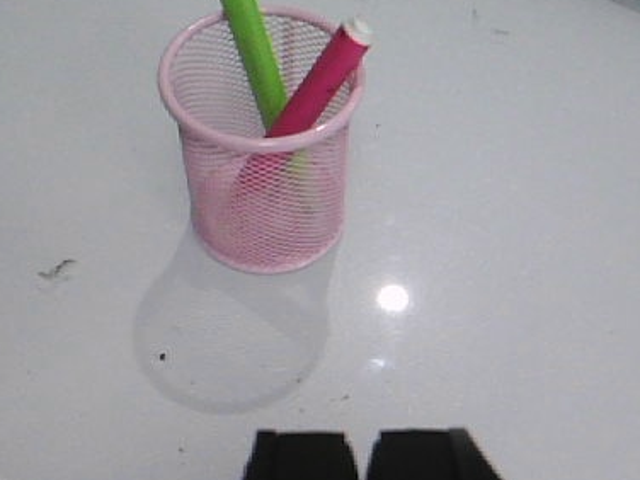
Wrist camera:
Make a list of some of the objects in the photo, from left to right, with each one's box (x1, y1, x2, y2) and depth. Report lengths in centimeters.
1. pink mesh pen holder: [158, 7, 364, 272]; 37.7 cm
2. dark pink marker: [266, 17, 373, 138]; 35.4 cm

